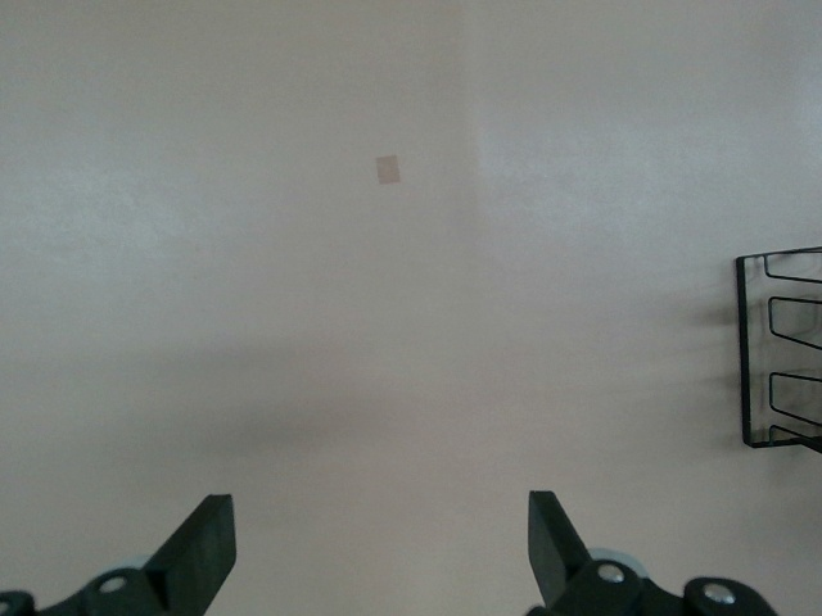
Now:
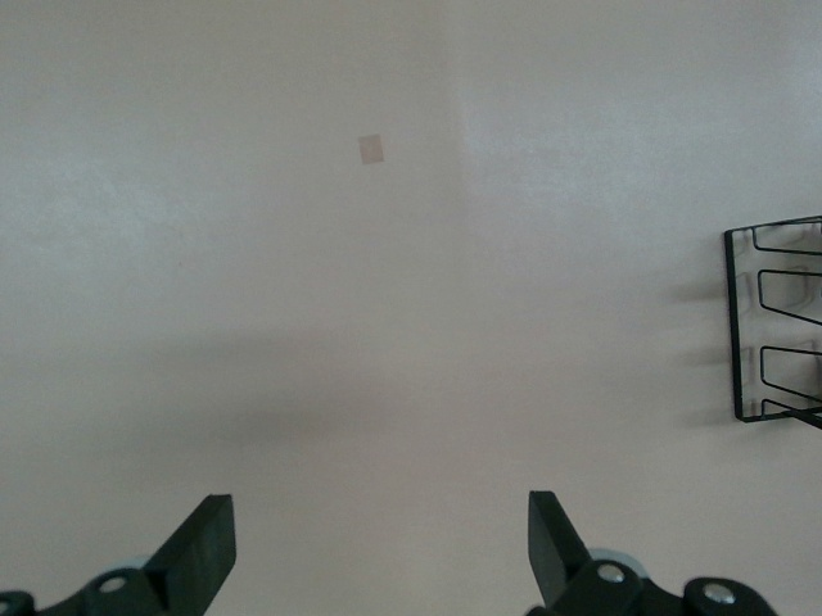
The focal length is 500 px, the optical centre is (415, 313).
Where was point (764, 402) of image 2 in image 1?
[772, 428]
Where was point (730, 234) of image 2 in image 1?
[741, 260]
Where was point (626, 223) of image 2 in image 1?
[637, 248]
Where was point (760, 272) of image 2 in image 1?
[771, 299]
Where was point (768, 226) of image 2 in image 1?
[779, 254]
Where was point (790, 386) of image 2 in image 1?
[798, 413]
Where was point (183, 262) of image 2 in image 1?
[198, 276]
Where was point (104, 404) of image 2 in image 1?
[114, 415]
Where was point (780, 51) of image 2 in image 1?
[789, 85]
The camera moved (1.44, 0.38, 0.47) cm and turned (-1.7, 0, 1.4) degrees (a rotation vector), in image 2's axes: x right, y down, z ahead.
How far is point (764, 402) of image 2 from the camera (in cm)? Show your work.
Same point in image 1: (772, 428)
Lens distortion: small
Without the rotation = (772, 428) rotated by (1.7, 0, -1.4) degrees = (772, 404)
Parallax in x = 772 - 764 = 8 px, too small to triangulate
Depth ≈ 58.3 cm
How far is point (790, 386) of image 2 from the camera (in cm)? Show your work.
Same point in image 1: (798, 413)
Lens distortion: small
Without the rotation = (798, 413) rotated by (1.7, 0, -1.4) degrees = (798, 388)
Parallax in x = 798 - 790 = 8 px, too small to triangulate
Depth ≈ 58.0 cm
